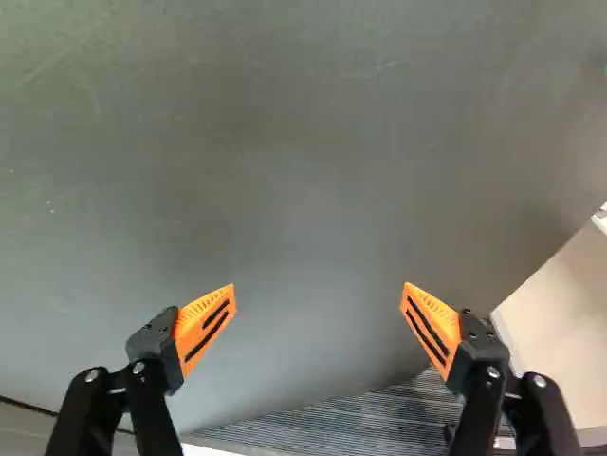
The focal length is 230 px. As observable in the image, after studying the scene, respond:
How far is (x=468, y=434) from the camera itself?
79 mm

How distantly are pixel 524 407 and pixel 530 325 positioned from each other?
3.392ft

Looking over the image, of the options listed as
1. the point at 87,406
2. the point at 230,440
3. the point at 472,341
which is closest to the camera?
the point at 87,406

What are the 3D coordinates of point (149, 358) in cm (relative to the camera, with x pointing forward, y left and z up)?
(10.4, 7.5, -5.7)

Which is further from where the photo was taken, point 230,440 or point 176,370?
point 230,440

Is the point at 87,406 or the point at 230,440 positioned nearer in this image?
the point at 87,406

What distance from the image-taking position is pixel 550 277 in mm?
757

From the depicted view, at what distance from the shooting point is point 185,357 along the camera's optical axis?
0.124 meters

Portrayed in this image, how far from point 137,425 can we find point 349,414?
89.8 cm

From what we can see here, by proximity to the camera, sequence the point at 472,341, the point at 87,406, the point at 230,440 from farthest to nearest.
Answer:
the point at 230,440 > the point at 472,341 > the point at 87,406

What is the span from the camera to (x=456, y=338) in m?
0.119

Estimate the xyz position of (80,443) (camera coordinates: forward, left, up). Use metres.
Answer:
(0.074, 0.081, -0.072)

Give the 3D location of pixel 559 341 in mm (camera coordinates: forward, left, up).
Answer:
(693, -794, -334)

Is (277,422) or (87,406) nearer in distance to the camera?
(87,406)

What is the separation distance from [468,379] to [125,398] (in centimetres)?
15.9

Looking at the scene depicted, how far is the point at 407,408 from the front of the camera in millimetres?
777

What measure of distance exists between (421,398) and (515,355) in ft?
1.336

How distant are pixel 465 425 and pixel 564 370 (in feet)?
3.232

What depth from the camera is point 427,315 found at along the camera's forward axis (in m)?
0.144

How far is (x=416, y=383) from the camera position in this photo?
0.831 metres

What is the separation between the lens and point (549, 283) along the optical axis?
2.485 ft

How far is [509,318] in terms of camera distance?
0.901 m

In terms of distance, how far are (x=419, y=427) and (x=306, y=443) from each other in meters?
0.379
